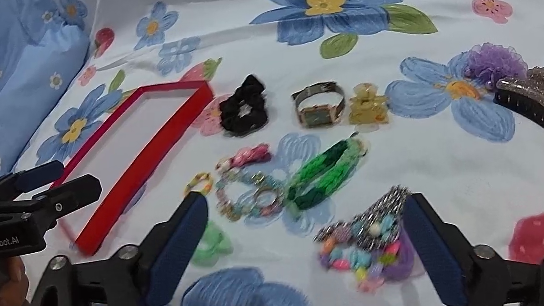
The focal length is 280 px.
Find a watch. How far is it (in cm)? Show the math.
Pixel: (318, 105)
Edges: (295, 112), (345, 99)
Size in the image = √((345 - 295)² + (112 - 99)²) = 52 px
Real size ≈ 5.5 cm
Distance from the camera = focal length × real size / size in the image = 280 × 5.5 / 52 = 29.6 cm
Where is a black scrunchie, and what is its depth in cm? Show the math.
Pixel: (244, 107)
Edges: (224, 131), (263, 93)
Size in the image = √((263 - 224)² + (131 - 93)²) = 54 px
Real size ≈ 6.4 cm
Distance from the camera = focal length × real size / size in the image = 280 × 6.4 / 54 = 33.2 cm
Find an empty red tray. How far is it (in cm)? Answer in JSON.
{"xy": [149, 152], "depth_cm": 29.5}
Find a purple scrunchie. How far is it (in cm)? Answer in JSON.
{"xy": [493, 61], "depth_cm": 26.4}
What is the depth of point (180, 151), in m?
0.305
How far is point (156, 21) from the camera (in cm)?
56.4
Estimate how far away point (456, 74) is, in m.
0.302
